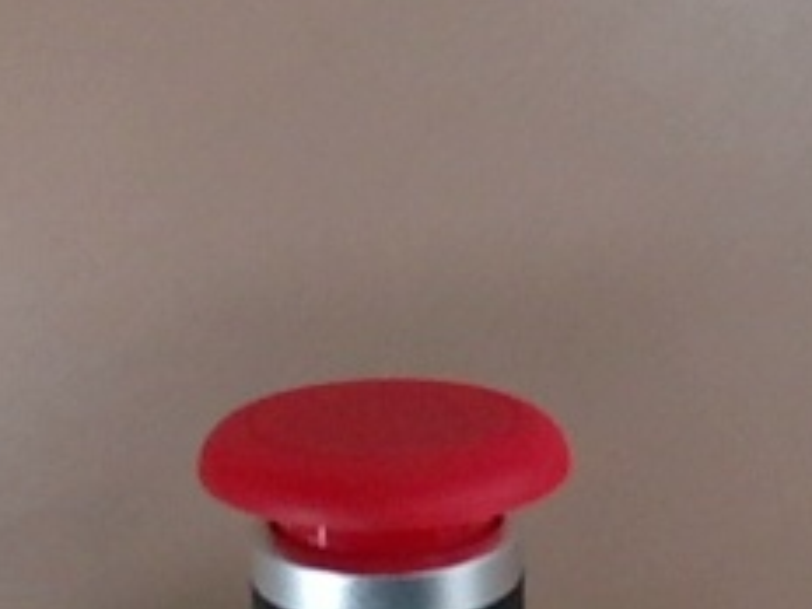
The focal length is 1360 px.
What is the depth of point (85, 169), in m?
0.380
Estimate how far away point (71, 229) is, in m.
0.384
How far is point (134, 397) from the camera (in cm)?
39.1
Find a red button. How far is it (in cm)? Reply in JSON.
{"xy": [379, 474], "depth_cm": 13.4}
